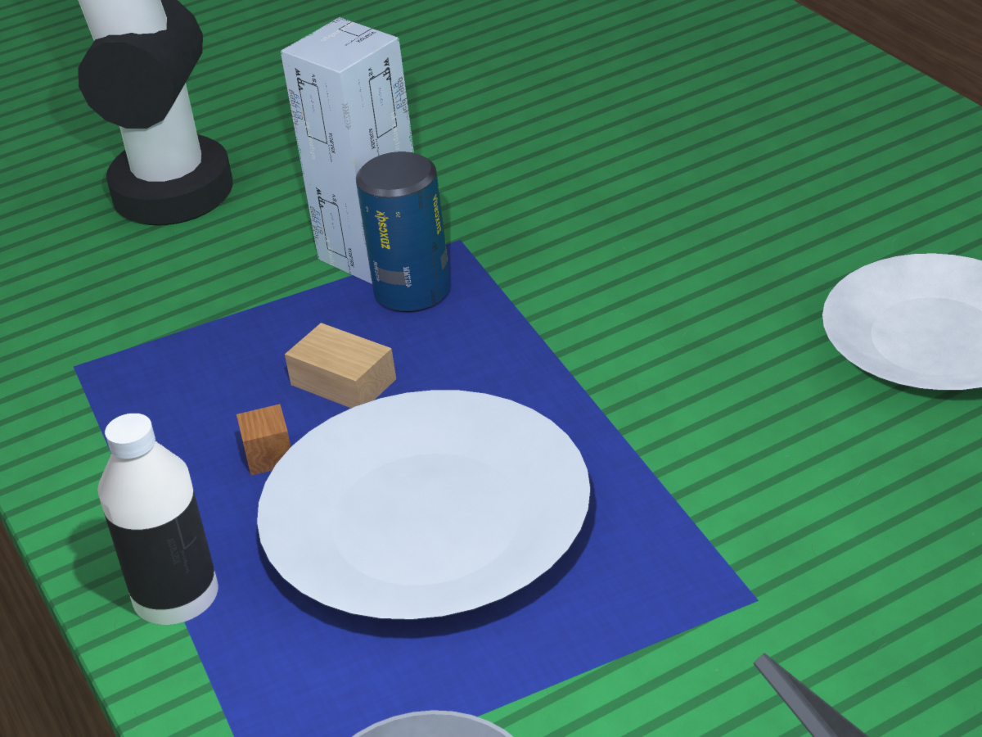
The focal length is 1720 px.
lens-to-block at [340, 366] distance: 1.3 metres
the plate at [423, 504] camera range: 1.3 metres
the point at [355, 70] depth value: 1.4 metres
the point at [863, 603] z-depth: 1.1 metres
